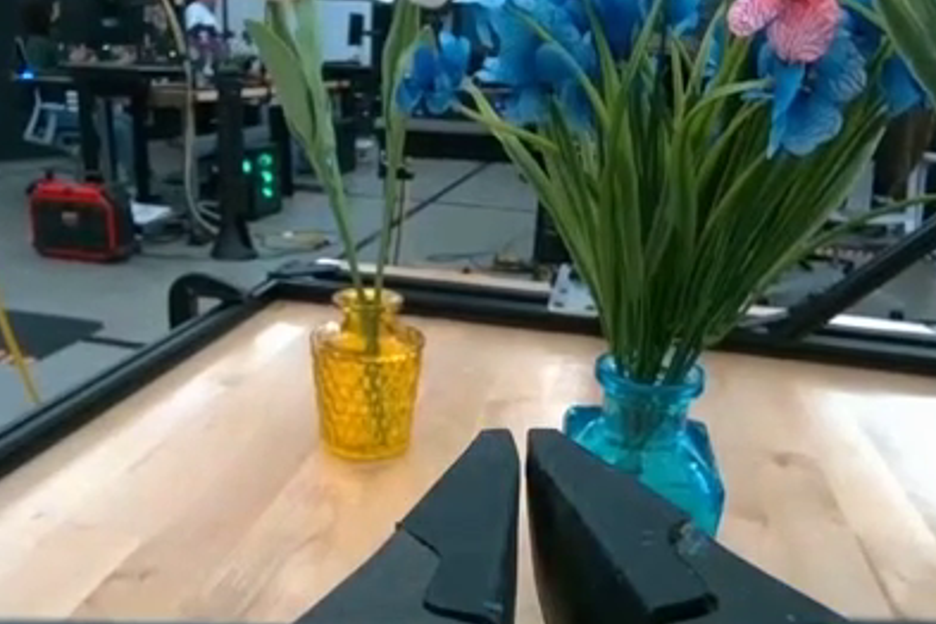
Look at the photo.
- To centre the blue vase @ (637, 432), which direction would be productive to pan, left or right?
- right
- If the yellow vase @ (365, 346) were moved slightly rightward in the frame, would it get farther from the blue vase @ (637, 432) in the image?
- no
